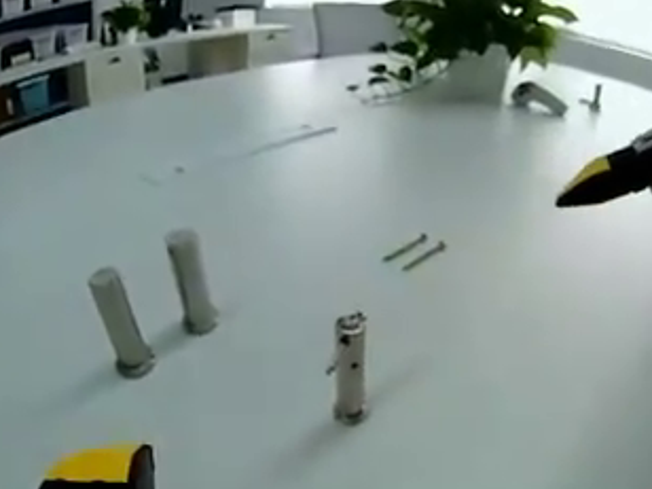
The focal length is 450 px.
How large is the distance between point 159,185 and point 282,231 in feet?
0.629

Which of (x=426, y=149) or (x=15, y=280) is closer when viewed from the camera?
(x=15, y=280)

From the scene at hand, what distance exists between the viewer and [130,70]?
2525 millimetres

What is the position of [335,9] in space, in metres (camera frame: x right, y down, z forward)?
(0.008, -0.916, 1.586)

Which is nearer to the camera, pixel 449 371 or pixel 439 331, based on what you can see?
pixel 449 371

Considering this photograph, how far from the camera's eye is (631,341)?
254 mm

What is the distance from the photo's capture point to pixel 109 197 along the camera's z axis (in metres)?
0.464

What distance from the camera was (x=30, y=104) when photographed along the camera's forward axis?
149.61 inches

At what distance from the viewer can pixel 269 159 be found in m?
0.546

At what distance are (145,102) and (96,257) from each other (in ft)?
2.061

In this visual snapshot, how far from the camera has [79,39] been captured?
401.7 centimetres

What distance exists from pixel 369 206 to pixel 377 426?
9.89 inches

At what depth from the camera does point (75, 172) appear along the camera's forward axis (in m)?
0.543

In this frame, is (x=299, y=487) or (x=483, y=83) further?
(x=483, y=83)

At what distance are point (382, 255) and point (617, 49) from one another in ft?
7.679

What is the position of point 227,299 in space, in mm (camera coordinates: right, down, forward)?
(-70, 38, 311)

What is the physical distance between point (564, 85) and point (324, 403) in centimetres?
133.2

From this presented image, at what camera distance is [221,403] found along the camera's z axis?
0.232 meters

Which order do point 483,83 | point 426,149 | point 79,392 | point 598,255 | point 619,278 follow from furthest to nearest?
1. point 483,83
2. point 426,149
3. point 598,255
4. point 619,278
5. point 79,392

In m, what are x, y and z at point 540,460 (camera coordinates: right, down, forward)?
(0.105, 0.110, 0.188)

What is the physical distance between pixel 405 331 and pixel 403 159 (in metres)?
0.312

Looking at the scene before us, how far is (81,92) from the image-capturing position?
8.510 feet

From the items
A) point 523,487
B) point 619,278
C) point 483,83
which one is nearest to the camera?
point 523,487
